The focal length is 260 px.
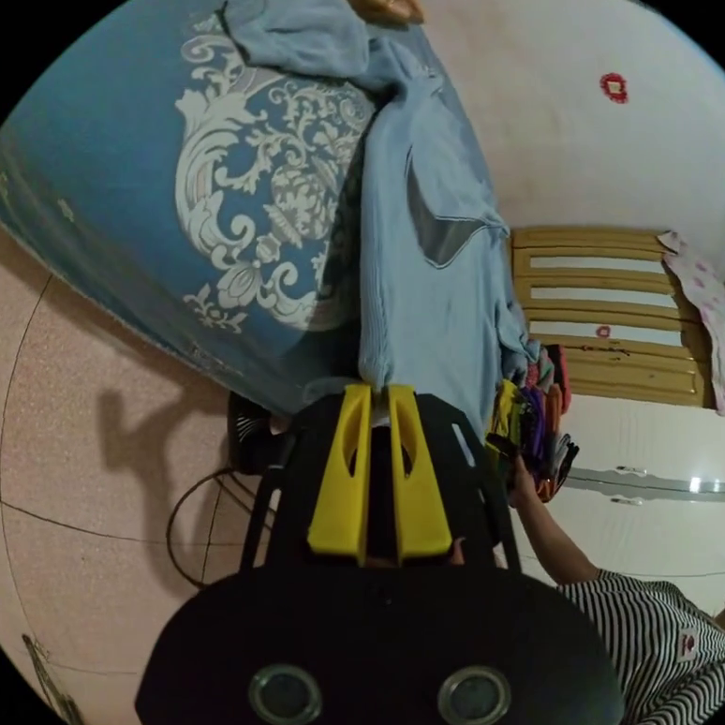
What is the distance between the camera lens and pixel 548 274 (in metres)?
1.81

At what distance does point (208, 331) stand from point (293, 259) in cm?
9.4

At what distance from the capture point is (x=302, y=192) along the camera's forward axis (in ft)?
0.62

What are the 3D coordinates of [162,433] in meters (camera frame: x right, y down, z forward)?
(-0.479, 0.151, 0.510)

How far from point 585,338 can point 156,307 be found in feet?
7.10

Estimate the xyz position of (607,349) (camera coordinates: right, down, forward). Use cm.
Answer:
(167.2, -14.6, 133.5)

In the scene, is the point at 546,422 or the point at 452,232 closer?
the point at 452,232

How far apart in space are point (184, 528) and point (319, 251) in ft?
2.45

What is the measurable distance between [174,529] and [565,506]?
1.82 meters

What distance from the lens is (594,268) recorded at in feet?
5.17

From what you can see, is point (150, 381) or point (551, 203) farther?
point (551, 203)

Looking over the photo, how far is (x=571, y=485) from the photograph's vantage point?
111.8 cm

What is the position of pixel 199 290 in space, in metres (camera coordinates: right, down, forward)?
(-0.111, -0.051, 0.159)

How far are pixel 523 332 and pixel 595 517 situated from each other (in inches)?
46.35

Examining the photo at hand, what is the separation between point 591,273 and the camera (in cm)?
158.0

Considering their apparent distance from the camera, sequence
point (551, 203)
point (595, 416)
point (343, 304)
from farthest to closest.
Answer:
point (551, 203) > point (595, 416) > point (343, 304)

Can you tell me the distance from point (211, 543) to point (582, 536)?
178.6 centimetres

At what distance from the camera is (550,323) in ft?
5.45

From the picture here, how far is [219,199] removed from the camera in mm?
137

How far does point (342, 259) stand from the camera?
9.00 inches

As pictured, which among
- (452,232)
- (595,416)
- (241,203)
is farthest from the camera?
(595,416)

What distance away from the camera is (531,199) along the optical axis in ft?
5.91

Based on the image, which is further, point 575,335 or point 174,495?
point 575,335
